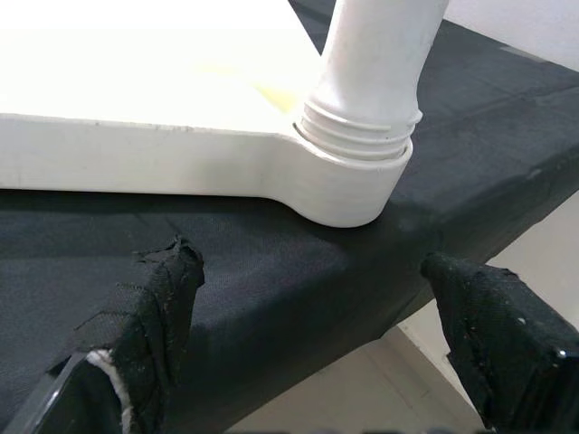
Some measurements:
the point at [142, 244] camera range = 16.2 centimetres
range to the point at [404, 15] = 13.2 centimetres
the point at [124, 188] depth from viewpoint = 17.4 centimetres
the point at [142, 244] to the point at [404, 15] straight line = 13.8 centimetres
straight-line distance the point at [314, 306] to the point at [315, 212] = 4.5 centimetres
farther target (the point at [314, 306], the point at [498, 212]) = The point at [498, 212]
the point at [315, 212] camera range = 18.3 centimetres
